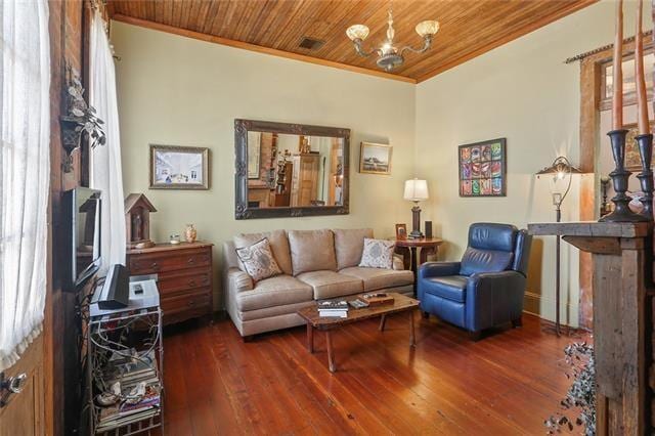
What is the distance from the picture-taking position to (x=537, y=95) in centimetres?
364

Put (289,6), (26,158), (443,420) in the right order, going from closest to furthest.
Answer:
1. (26,158)
2. (443,420)
3. (289,6)

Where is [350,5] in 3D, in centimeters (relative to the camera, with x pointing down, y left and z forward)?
(-204, -22, 318)

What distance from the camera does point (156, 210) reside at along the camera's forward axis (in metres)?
3.44

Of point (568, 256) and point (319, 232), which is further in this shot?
point (319, 232)

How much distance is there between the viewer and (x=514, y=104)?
3861 mm

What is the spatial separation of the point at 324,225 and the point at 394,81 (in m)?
2.49

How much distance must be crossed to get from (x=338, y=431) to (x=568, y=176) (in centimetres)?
308

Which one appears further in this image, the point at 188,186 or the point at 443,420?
the point at 188,186

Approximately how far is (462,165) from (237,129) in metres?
2.96

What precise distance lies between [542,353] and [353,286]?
1.78 metres

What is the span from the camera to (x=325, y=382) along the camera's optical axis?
7.92ft

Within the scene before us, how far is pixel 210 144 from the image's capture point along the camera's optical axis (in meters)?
3.83

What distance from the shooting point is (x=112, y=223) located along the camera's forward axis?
8.43ft

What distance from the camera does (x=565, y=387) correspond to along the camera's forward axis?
89.6 inches

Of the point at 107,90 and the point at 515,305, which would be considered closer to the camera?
the point at 107,90

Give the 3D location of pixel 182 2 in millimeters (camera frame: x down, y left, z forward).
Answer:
(-2049, 1377, 3139)

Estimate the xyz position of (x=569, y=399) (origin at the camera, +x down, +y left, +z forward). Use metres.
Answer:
(0.69, -0.92, 1.25)

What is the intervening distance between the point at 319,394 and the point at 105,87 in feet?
9.31

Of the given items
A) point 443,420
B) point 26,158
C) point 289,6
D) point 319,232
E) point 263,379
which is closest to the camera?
point 26,158

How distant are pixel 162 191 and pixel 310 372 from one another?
2.46m

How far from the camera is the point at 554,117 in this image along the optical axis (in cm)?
350

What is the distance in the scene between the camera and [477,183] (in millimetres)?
4293
